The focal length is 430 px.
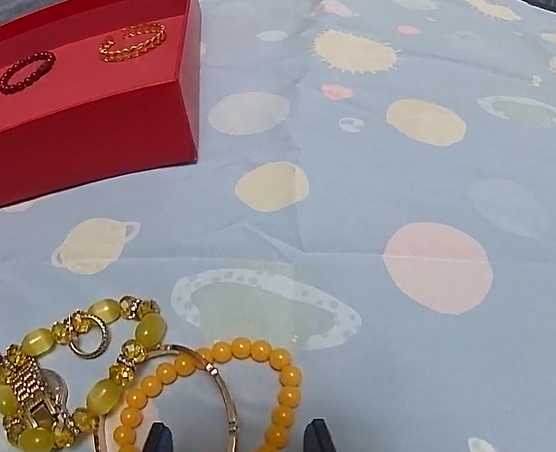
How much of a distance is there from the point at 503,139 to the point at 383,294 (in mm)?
141

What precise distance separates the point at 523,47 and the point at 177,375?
0.391 m

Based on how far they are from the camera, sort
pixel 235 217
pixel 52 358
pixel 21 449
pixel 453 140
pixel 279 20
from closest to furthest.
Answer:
1. pixel 21 449
2. pixel 52 358
3. pixel 235 217
4. pixel 453 140
5. pixel 279 20

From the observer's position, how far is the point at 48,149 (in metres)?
0.196

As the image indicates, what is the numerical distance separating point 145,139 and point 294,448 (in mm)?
157

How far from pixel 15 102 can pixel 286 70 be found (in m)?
0.222

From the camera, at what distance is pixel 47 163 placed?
0.202m

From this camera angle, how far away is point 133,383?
144 millimetres

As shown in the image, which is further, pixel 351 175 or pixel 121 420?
pixel 351 175

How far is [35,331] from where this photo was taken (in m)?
0.155

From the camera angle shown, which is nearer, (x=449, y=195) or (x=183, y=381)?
(x=183, y=381)

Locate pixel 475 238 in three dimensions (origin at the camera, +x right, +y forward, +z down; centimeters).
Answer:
(8.9, 18.1, 0.2)

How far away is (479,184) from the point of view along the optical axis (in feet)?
0.672

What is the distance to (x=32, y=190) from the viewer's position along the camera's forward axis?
213 millimetres

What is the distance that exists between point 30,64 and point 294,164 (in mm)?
313

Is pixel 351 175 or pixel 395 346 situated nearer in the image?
pixel 395 346

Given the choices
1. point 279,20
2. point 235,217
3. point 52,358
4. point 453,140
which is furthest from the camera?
point 279,20

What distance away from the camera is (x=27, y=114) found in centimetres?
28.7

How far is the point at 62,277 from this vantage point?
0.585 feet

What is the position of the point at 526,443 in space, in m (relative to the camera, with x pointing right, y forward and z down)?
(0.092, 0.121, 0.071)

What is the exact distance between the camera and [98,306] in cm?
16.3

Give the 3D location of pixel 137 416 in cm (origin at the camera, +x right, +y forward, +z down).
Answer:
(-4.9, 13.4, 6.6)

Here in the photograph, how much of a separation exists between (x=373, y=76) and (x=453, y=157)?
89 mm
